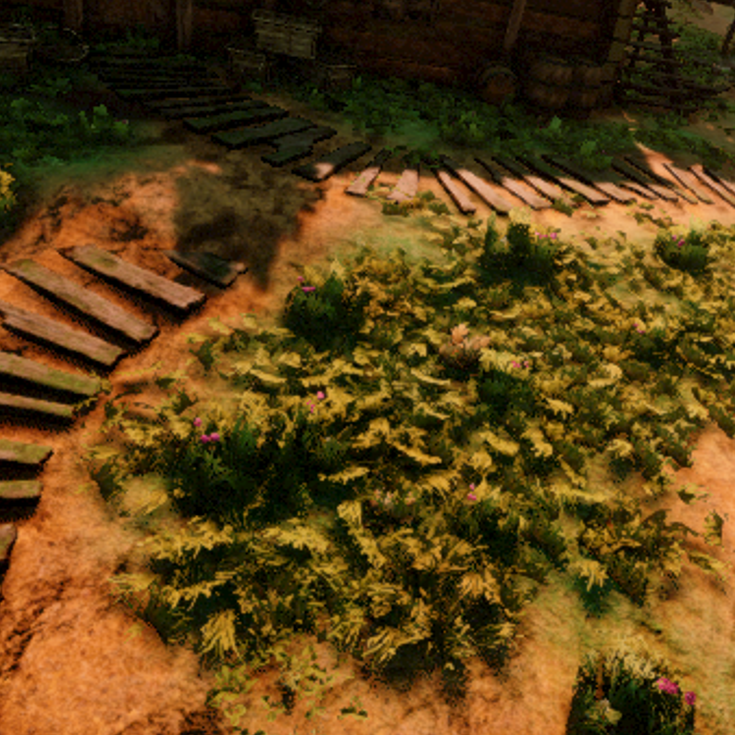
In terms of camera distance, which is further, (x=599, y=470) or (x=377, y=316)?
(x=377, y=316)

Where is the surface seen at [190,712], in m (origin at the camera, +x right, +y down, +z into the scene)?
(-0.78, 1.55, 3.40)

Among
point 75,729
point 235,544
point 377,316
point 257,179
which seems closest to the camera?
point 75,729

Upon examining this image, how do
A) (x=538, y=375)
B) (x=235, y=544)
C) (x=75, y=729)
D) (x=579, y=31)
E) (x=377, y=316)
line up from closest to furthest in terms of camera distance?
(x=75, y=729)
(x=235, y=544)
(x=538, y=375)
(x=377, y=316)
(x=579, y=31)

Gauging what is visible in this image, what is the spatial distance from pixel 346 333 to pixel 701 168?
7.59m

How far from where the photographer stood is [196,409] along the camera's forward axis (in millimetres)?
4965

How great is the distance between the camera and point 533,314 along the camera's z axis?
601 centimetres

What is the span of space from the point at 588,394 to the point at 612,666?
2165 mm

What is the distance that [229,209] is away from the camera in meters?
6.55

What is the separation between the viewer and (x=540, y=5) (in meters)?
11.0

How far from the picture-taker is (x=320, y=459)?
451 centimetres

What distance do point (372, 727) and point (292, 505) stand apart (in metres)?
1.34

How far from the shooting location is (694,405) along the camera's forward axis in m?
5.28

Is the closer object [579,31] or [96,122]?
[96,122]

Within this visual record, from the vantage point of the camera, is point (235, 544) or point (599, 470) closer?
point (235, 544)

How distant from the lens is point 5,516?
4142mm

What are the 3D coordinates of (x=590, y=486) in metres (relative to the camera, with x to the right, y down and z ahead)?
(1.54, 0.80, 4.68)

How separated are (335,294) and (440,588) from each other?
8.61 ft

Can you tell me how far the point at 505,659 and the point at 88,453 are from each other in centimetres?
273

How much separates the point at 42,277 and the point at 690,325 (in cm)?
550

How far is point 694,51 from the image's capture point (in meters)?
16.8

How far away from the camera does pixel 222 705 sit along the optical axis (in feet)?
11.3

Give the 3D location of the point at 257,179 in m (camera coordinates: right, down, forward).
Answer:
(-1.06, -1.89, 6.98)
